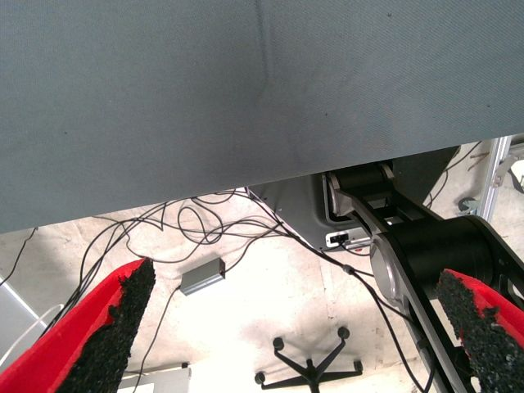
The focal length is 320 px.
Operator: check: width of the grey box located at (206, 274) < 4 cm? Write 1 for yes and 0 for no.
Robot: 0
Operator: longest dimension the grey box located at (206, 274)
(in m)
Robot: Around 0.220 m.
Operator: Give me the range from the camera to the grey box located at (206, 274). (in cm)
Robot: Around 142.3 cm.
